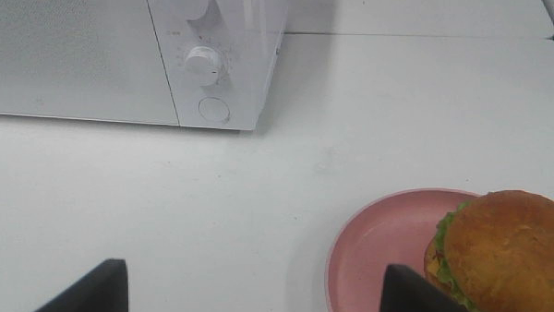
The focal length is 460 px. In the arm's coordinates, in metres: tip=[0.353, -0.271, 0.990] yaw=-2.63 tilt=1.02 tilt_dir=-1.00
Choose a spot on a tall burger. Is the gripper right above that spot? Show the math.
Tall burger: at (499, 260)
Where the gripper would land: below the picture
Gap right in the picture ≈ 0.146 m
Gap up in the picture ≈ 0.091 m
Picture right, in the arm's axes = (cos(yaw), sin(yaw)) = (cos(-2.63), sin(-2.63)) = (-0.872, -0.490)
Picture up, in the arm's axes = (-sin(yaw), cos(yaw)) = (0.490, -0.872)
Move = gap right · picture right + gap up · picture up = 0.146 · (-0.872, -0.490) + 0.091 · (0.490, -0.872) = (-0.083, -0.151) m
Target = tip + move = (0.353, -0.271) + (-0.083, -0.151) = (0.270, -0.422) m
Length of the move = √((-0.083)² + (-0.151)²) = 0.172 m
Lined up (within 0.02 m)? 0.172 ≥ 0.02, so no
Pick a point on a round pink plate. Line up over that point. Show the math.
Round pink plate: at (370, 246)
Where the gripper would land: below the picture
Gap right in the picture ≈ 0.083 m
Gap up in the picture ≈ 0.154 m
Picture right, in the arm's axes = (cos(yaw), sin(yaw)) = (cos(-2.63), sin(-2.63)) = (-0.872, -0.490)
Picture up, in the arm's axes = (-sin(yaw), cos(yaw)) = (0.490, -0.872)
Move = gap right · picture right + gap up · picture up = 0.083 · (-0.872, -0.490) + 0.154 · (0.490, -0.872) = (0.003, -0.175) m
Target = tip + move = (0.353, -0.271) + (0.003, -0.175) = (0.356, -0.446) m
Length of the move = √(0.003² + (-0.175)²) = 0.175 m
Lined up to begin with (within 0.02 m)? 0.175 ≥ 0.02, so no
